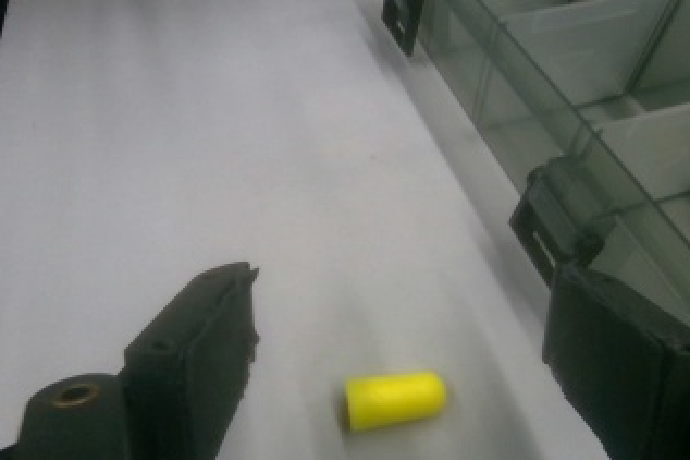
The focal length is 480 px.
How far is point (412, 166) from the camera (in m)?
0.17
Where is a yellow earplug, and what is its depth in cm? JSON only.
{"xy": [395, 400], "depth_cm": 11.2}
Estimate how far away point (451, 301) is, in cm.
13.8
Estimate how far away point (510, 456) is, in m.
0.12
